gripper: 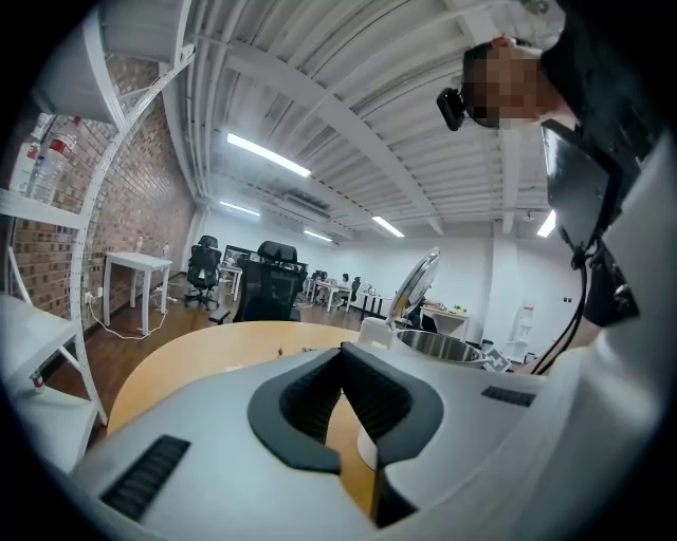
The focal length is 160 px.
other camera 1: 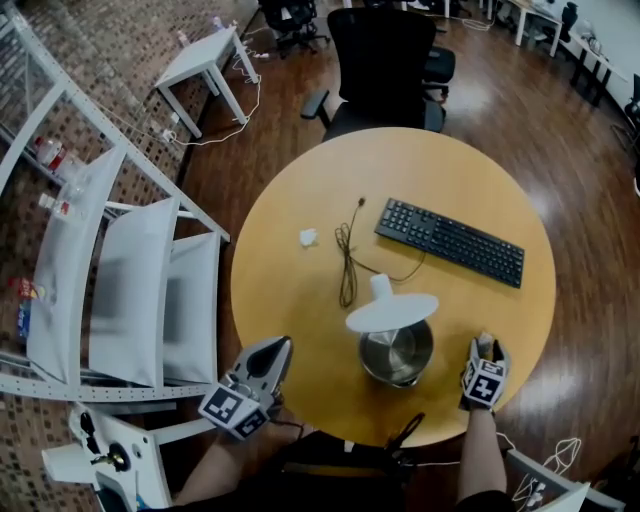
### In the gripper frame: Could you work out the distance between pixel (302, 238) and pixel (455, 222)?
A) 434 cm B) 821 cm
A)

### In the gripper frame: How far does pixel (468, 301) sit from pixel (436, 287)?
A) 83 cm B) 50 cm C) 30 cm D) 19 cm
A)

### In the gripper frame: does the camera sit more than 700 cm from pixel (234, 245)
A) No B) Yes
A)

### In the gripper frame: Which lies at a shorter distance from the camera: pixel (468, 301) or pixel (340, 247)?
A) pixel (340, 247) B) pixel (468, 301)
B)

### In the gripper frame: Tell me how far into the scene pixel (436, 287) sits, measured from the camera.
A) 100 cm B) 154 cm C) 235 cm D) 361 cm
D)

